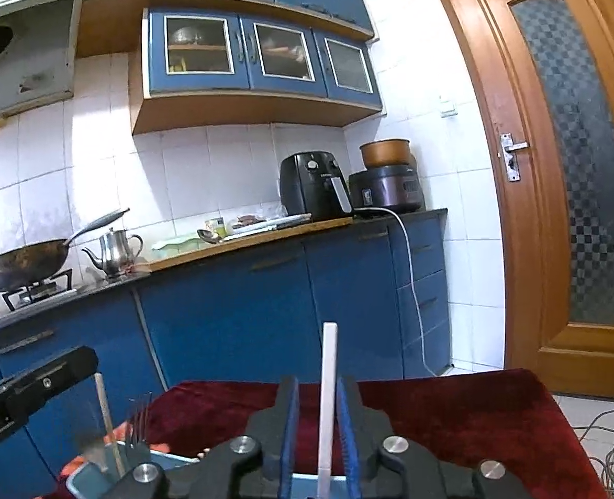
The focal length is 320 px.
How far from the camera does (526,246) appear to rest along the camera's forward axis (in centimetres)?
99.9

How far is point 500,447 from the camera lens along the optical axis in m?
0.215

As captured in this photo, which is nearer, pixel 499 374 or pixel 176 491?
pixel 176 491

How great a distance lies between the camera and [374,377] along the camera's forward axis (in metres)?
1.067

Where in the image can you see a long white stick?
[328,399]

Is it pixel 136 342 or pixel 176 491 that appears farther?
pixel 136 342

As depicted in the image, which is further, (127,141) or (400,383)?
(127,141)

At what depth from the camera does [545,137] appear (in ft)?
2.853

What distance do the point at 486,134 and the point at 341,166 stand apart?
808 mm

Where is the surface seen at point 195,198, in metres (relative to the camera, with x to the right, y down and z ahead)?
(-0.443, -0.213, 1.226)

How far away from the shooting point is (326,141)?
5.399 ft

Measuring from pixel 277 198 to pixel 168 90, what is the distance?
0.715 meters

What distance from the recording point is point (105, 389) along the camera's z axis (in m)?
0.560

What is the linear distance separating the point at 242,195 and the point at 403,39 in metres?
1.100

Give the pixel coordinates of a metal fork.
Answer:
[138,423]

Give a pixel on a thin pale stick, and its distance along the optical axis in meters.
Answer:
[105, 415], 0.171 meters

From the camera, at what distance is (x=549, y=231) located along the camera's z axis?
92.3 centimetres

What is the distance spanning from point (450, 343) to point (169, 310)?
1304 mm

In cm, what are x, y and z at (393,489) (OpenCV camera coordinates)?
(2.0, 5.4, 5.7)

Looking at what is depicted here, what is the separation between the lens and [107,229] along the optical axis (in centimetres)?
99.4
